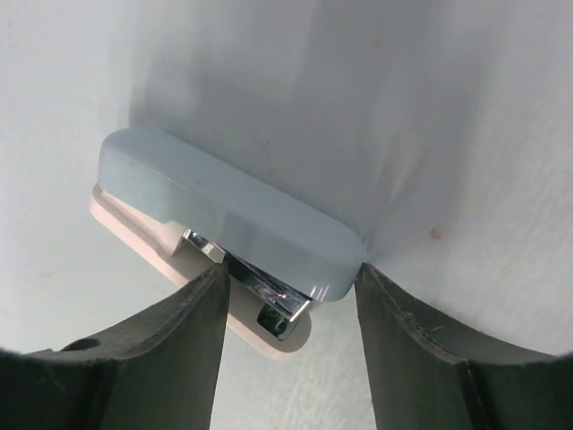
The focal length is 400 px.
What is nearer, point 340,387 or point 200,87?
point 200,87

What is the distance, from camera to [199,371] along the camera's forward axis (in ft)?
0.343

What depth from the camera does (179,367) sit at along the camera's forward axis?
88 mm

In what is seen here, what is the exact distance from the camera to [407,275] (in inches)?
5.84

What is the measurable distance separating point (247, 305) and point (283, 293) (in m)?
0.018

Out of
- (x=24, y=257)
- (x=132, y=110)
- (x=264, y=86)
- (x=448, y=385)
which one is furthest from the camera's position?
(x=24, y=257)

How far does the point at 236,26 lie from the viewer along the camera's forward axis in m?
0.143

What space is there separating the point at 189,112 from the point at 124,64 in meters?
0.035

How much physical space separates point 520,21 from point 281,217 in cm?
9.3

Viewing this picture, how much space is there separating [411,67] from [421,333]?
0.086 metres

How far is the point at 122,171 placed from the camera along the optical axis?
0.149 m

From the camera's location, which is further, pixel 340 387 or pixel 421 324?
pixel 340 387

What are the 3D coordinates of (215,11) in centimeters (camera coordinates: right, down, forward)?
(-2.6, -7.3, 14.4)

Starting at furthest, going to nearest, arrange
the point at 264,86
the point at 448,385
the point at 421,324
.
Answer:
the point at 264,86 > the point at 421,324 > the point at 448,385

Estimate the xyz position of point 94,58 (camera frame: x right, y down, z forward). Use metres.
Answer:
(-0.081, -0.066, 0.169)

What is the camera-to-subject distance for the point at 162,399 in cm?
7.7

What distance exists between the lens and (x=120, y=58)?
165 mm

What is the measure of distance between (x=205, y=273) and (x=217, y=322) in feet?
0.055

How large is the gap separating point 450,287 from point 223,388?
130mm

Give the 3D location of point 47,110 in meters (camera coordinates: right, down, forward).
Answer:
(-0.112, -0.049, 0.188)

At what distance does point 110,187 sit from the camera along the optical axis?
0.154m

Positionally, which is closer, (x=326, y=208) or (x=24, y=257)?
(x=326, y=208)

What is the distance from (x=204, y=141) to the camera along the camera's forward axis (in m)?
0.163
